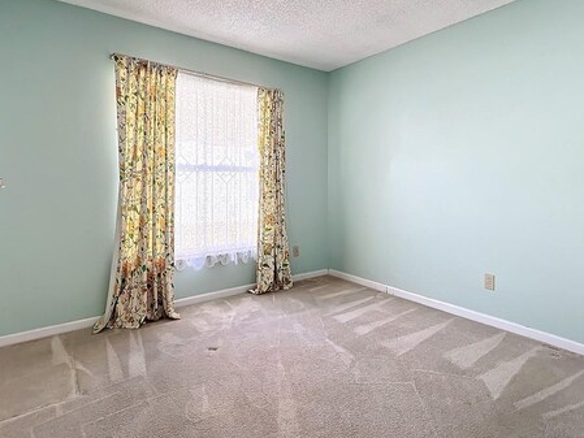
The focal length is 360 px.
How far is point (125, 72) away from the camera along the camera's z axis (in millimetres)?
2771

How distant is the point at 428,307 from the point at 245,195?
2.02 metres

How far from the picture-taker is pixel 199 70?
125 inches

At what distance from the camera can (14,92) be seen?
2.45 m

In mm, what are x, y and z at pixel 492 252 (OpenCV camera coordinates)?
(1585, 252, 2802)

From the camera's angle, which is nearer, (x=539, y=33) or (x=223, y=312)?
(x=539, y=33)

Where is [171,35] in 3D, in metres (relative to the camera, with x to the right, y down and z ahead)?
(-1.06, -1.63, 3.02)

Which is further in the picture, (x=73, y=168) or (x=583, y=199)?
(x=73, y=168)

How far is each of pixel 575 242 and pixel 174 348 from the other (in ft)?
9.15

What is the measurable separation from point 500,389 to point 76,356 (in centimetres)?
257

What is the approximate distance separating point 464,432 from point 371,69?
3218mm

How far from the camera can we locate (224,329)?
2.84 metres

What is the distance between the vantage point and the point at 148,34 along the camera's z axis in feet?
9.58

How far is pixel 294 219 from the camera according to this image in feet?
13.3

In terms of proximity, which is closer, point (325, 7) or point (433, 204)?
point (325, 7)

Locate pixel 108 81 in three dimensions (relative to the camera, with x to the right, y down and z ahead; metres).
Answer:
(-1.46, -1.11, 2.78)

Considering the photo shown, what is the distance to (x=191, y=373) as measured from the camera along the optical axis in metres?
2.23

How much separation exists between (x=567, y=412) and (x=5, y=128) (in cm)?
375

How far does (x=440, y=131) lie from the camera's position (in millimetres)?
3082

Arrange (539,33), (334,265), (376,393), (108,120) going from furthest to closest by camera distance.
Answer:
(334,265) → (108,120) → (539,33) → (376,393)

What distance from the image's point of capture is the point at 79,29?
263 centimetres

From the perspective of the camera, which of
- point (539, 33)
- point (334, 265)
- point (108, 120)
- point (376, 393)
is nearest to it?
point (376, 393)

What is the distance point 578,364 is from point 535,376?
372 millimetres
